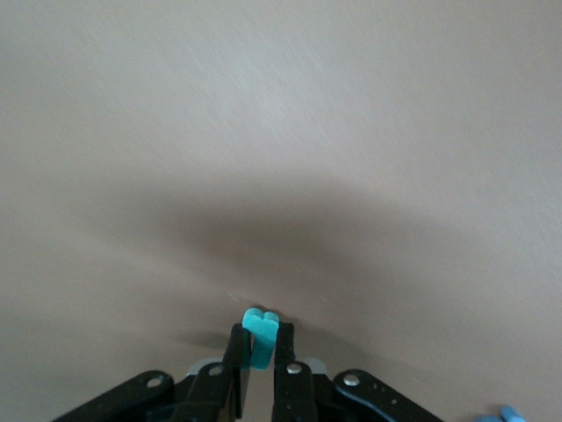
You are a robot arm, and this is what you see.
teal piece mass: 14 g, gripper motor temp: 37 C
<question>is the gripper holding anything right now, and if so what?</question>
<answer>yes, a small teal piece</answer>
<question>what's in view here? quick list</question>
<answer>black gripper, small teal piece, bit of a blue object, plain pale surface</answer>
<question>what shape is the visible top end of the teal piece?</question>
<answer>rounded, with a notch in the middle</answer>
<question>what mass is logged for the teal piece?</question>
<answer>14 g</answer>
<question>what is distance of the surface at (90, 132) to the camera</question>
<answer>15.0 centimetres</answer>
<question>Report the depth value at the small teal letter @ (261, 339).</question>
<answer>15.3 centimetres</answer>
